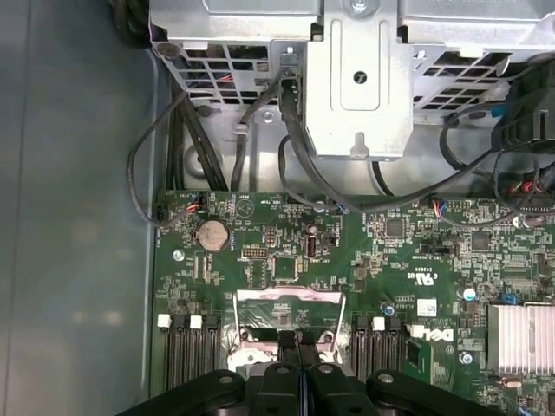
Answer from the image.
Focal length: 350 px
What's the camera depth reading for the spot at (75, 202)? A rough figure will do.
approximately 6 in
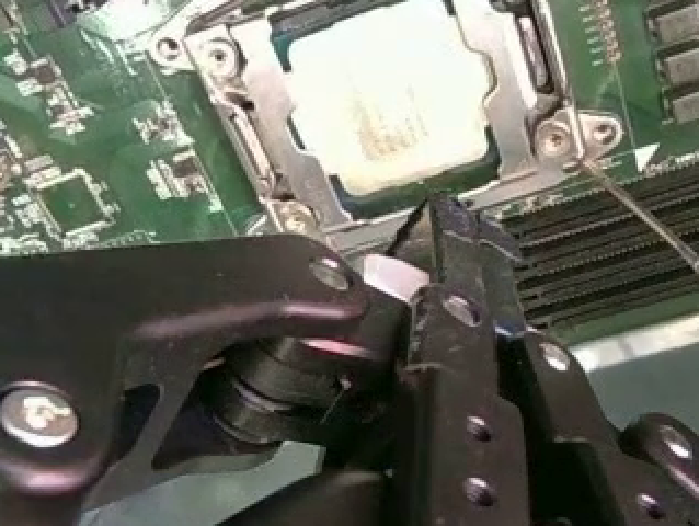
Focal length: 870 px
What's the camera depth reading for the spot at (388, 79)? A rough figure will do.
approximately 8 in
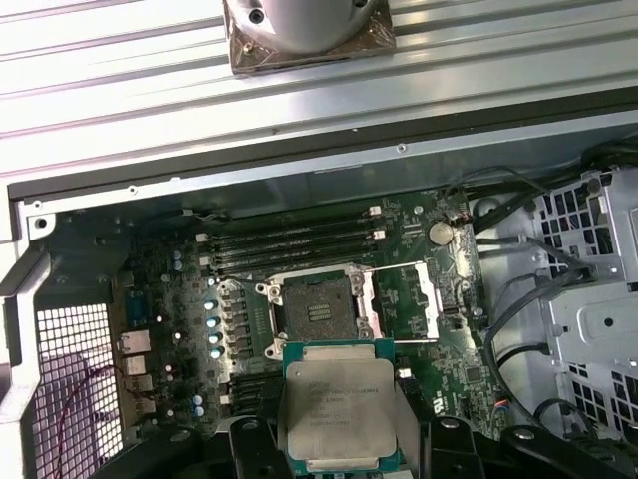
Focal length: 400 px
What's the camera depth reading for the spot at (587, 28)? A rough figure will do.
approximately 14 in
